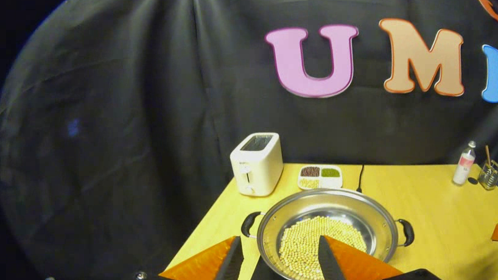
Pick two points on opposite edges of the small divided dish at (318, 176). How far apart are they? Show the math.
True size ≈ 15.9 cm
Edges: (298, 177), (342, 177)
Size in the image = 342 - 298 = 44 px
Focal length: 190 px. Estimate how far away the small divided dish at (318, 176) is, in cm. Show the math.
Depth = focal length * true size / size in the image = 190 * 15.9 / 44 = 68.7 cm
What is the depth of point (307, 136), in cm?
72.9
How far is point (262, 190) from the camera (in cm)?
61.3
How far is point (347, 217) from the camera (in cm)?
41.1
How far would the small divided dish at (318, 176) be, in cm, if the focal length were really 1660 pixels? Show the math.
Depth = focal length * true size / size in the image = 1660 * 15.9 / 44 = 599.9 cm
